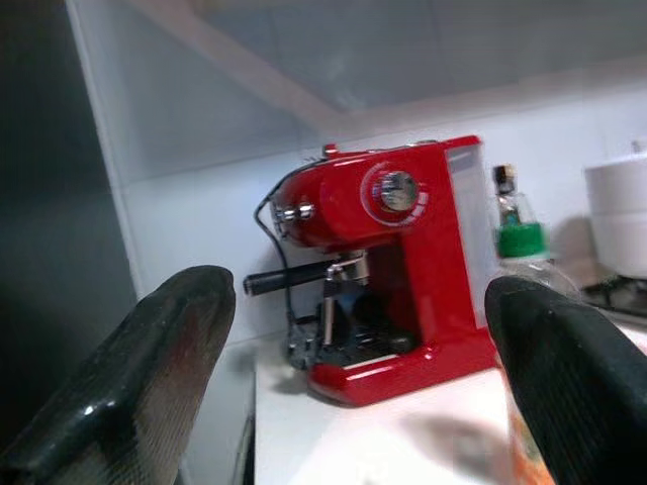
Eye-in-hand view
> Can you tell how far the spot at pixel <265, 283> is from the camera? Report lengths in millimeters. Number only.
547
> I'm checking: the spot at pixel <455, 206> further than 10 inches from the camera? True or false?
True
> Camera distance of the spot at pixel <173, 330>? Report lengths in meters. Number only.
0.068
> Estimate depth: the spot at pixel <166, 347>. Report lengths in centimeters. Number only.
6.5
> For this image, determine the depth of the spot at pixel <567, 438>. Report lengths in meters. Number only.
0.068
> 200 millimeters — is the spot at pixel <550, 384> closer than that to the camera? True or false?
True
